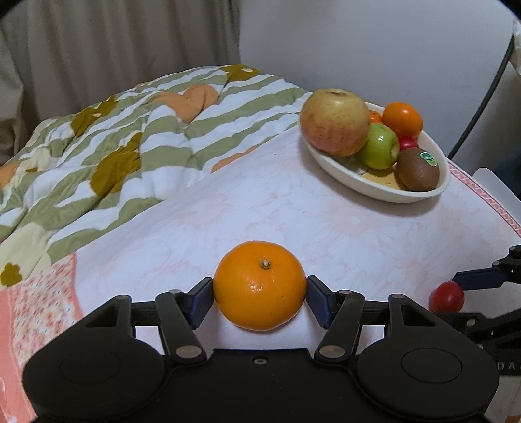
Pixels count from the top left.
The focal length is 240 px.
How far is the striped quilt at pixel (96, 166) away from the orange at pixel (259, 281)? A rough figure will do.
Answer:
Around 62cm
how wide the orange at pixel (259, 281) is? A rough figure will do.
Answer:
Around 5cm
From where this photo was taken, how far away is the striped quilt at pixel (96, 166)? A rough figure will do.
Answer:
Around 53cm
